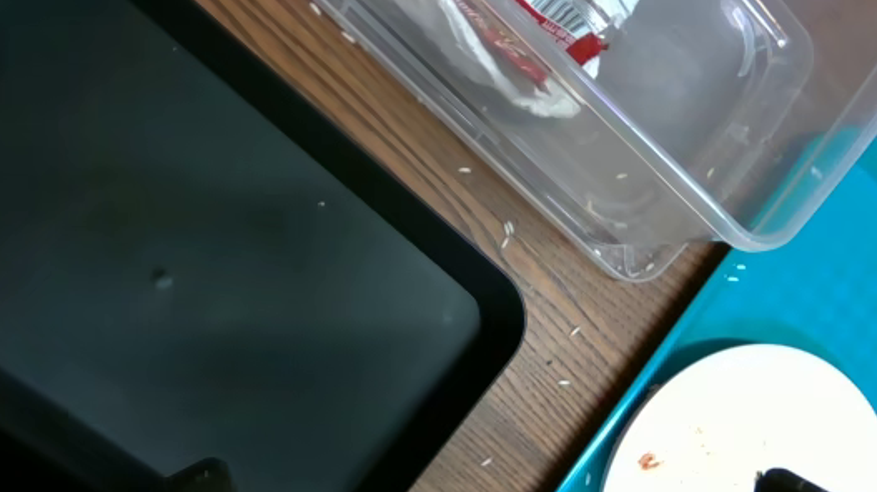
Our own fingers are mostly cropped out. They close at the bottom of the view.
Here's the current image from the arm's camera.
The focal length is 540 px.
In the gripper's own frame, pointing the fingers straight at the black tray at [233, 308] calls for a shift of 0.116 metres to the left and 0.037 metres down.
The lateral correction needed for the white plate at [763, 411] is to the right.
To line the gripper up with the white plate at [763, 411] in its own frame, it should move 0.149 metres to the right and 0.116 metres down.
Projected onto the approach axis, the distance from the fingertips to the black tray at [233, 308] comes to 0.142 metres.
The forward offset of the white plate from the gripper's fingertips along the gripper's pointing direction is 0.171 metres.
